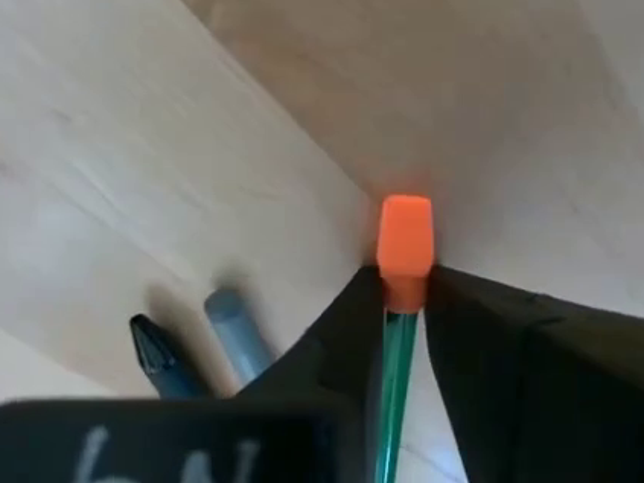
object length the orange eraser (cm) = 2.3
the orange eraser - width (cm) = 1.1
